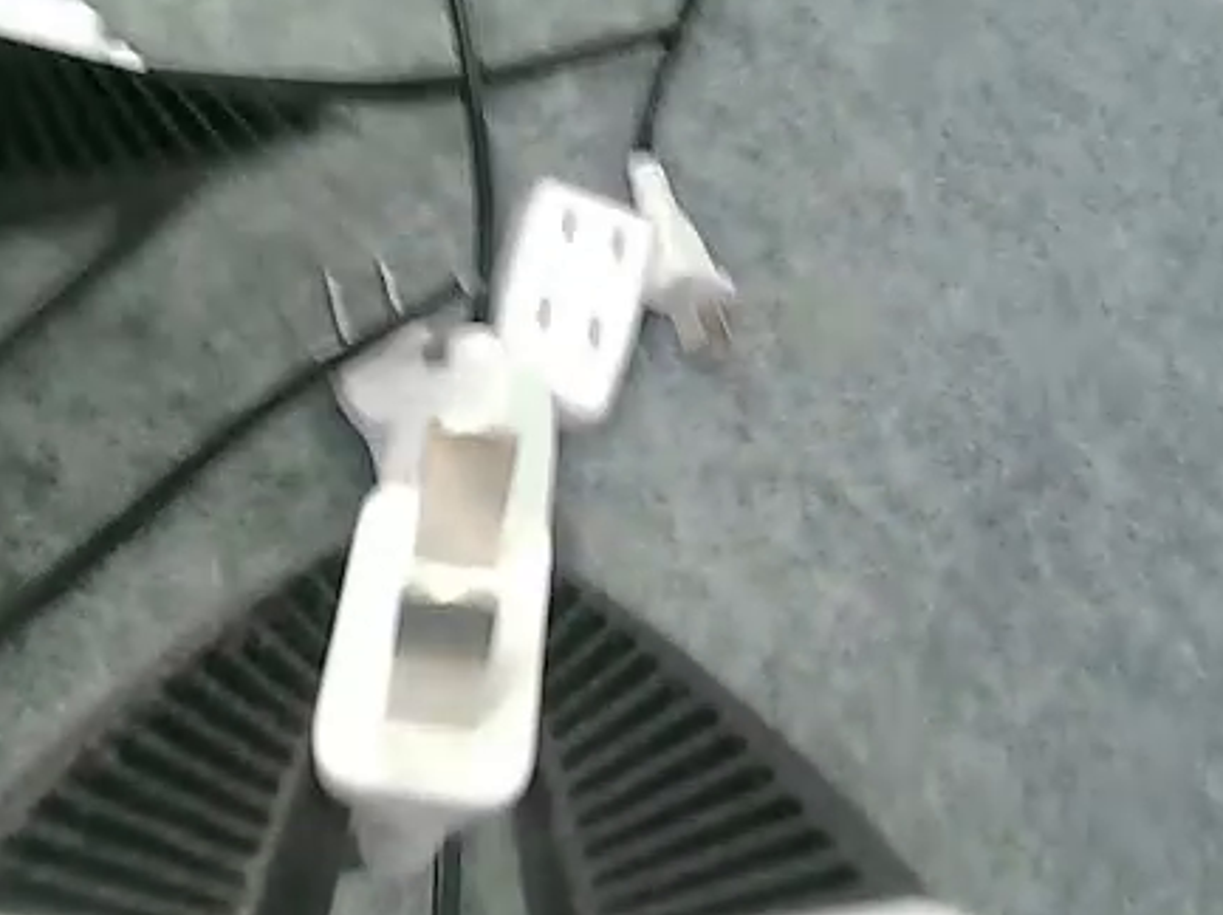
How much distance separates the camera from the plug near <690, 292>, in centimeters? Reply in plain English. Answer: Looking through the camera, the plug near <690, 292> is about 29.6 cm away.
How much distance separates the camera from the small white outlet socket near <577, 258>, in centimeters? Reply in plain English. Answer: Looking through the camera, the small white outlet socket near <577, 258> is about 28.3 cm away.
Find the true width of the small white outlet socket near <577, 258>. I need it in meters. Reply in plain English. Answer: Measured across, the small white outlet socket near <577, 258> comes to 0.032 m.
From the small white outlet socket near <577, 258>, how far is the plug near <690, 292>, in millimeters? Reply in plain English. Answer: The small white outlet socket near <577, 258> and the plug near <690, 292> sit about 30 mm from each other.
